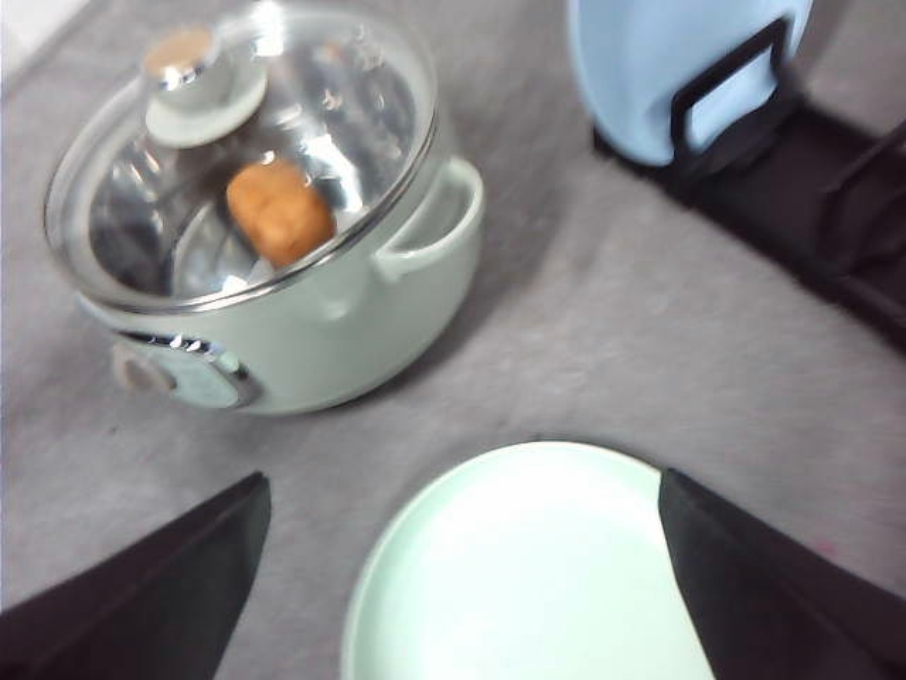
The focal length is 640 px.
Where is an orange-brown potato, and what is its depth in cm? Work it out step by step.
Pixel: (281, 213)
Edge pixels: (245, 231), (310, 187)
Span in the image = √((310 − 245)² + (231 − 187)²) = 78 px
True span ≈ 4.9 cm
Distance = focal length × true span / span in the image = 640 × 4.9 / 78 = 40.2 cm
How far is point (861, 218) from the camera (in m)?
0.39
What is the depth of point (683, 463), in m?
0.36
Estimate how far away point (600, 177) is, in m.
0.48
